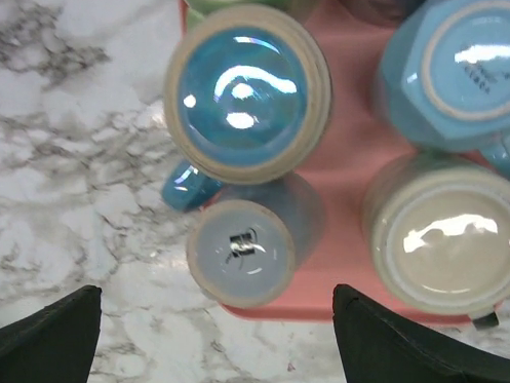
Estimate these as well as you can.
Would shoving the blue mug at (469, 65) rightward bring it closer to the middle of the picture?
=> no
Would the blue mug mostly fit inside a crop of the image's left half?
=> no
